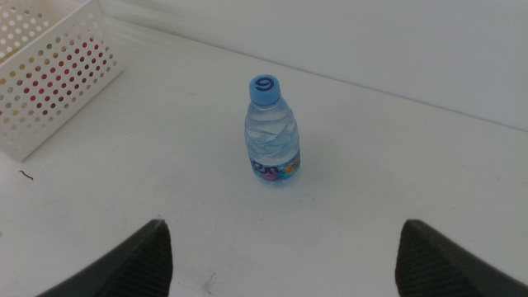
how far is the hand from the bottle at the finger tips
Measure in centimetres. -> approx 29.9 cm
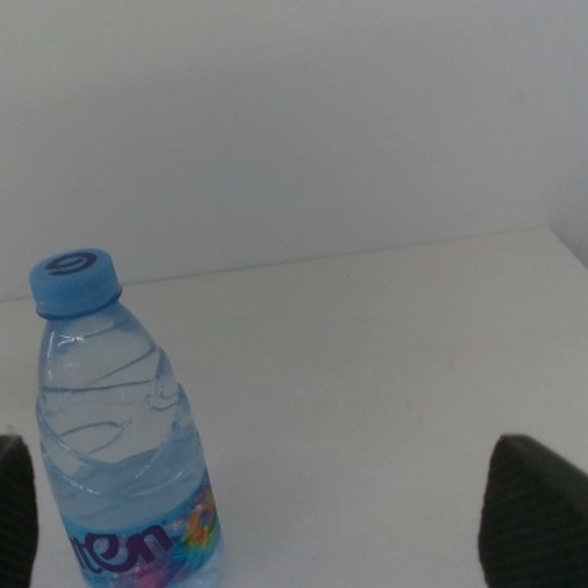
how far is the hand from the bottle at pixel (128,476) at the finger tips
Measure in centimetres. -> approx 17.5 cm
